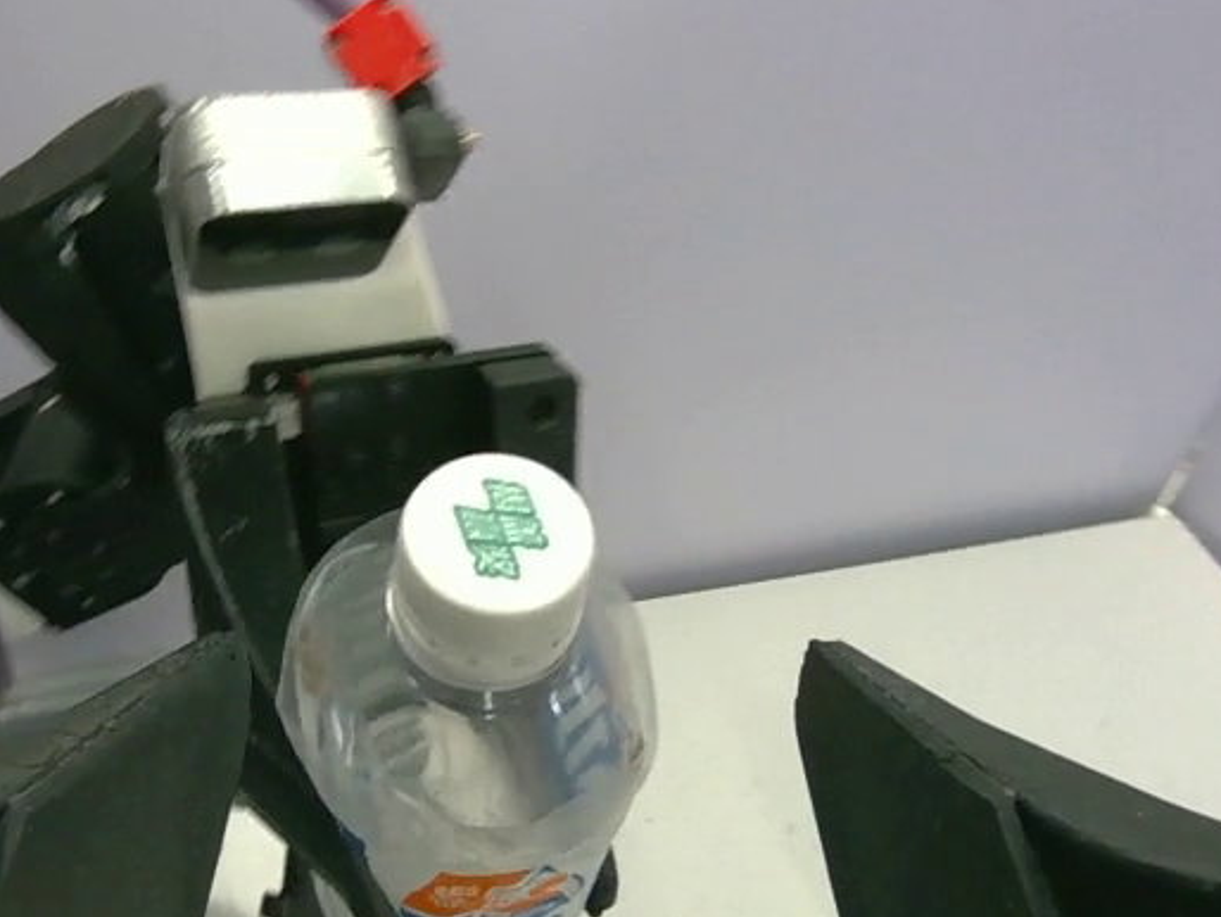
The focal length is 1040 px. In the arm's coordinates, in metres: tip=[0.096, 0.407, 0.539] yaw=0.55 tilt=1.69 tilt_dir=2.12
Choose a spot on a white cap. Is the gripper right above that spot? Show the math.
White cap: at (495, 549)
Going straight down, the gripper lands at: (526, 769)
Gap right in the image ~ -0.004 m
Gap up in the image ~ 0.013 m
Image right, in the arm's axes = (cos(yaw), sin(yaw)) = (cos(0.55), sin(0.55)) = (0.853, 0.523)
Image up, in the arm's axes = (-sin(yaw), cos(yaw)) = (-0.523, 0.853)
Move = gap right * image right + gap up * image up = -0.004 * (0.853, 0.523) + 0.013 * (-0.523, 0.853) = (-0.010, 0.009) m
New position = tip + move = (0.096, 0.407) + (-0.010, 0.009) = (0.086, 0.416) m
Length of the move = sqrt((-0.010)**2 + 0.009**2) = 0.013 m
Lined up (within 0.02 m)? 0.013 < 0.02, so yes
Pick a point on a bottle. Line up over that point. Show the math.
Bottle: at (469, 675)
Going straight down, the gripper lands at: (526, 769)
Gap right in the image ~ -0.009 m
Gap up in the image ~ 0.005 m
Image right, in the arm's axes = (cos(yaw), sin(yaw)) = (cos(0.55), sin(0.55)) = (0.853, 0.523)
Image up, in the arm's axes = (-sin(yaw), cos(yaw)) = (-0.523, 0.853)
Move = gap right * image right + gap up * image up = -0.009 * (0.853, 0.523) + 0.005 * (-0.523, 0.853) = (-0.010, 0.000) m
New position = tip + move = (0.096, 0.407) + (-0.010, 0.000) = (0.086, 0.407) m
Length of the move = sqrt((-0.010)**2 + 0.000**2) = 0.010 m
Lined up already (within 0.02 m)? 0.010 < 0.02, so yes
